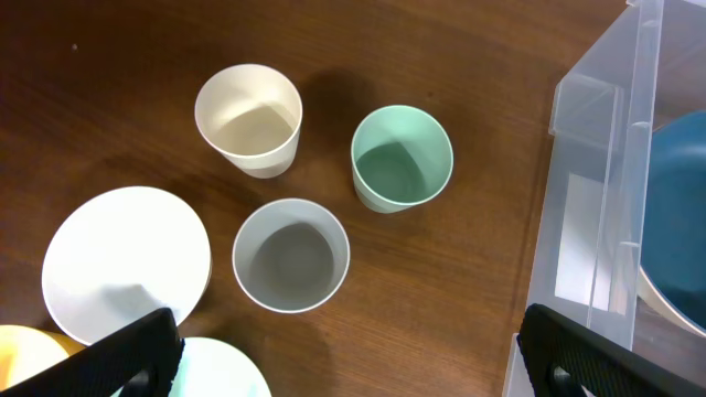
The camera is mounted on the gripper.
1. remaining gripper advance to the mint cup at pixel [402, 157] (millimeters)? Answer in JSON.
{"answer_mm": 253}
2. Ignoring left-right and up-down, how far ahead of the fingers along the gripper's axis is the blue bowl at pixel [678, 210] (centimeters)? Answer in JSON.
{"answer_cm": 24.9}
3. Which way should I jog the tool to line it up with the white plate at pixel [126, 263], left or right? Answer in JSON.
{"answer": "left"}
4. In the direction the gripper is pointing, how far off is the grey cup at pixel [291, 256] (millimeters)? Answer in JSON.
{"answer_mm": 195}
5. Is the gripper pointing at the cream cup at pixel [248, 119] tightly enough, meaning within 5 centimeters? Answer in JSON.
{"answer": false}
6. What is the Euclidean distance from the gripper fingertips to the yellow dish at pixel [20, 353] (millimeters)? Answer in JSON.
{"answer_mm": 323}
